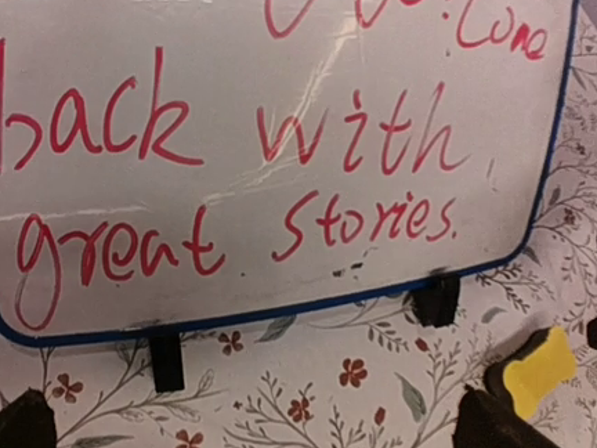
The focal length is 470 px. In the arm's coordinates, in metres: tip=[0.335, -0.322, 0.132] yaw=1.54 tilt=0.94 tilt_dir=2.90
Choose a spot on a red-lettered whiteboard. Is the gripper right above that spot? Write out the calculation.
Red-lettered whiteboard: pixel (249, 86)
Spot straight below the gripper: (179, 410)
Error right in the image ≈ 0.007 m
Error up in the image ≈ 0.112 m
Image right, in the arm's axes = (cos(yaw), sin(yaw)) = (cos(1.54), sin(1.54)) = (0.031, 1.000)
Image up, in the arm's axes = (-sin(yaw), cos(yaw)) = (-1.000, 0.031)
Move = error right × image right + error up × image up = 0.007 × (0.031, 1.000) + 0.112 × (-1.000, 0.031) = (-0.112, 0.010) m
Target = tip + move = (0.335, -0.322) + (-0.112, 0.010) = (0.223, -0.312) m
Distance to move = √((-0.112)² + 0.010²) = 0.112 m
Lined up (within 0.02 m)? 0.112 ≥ 0.02, so no
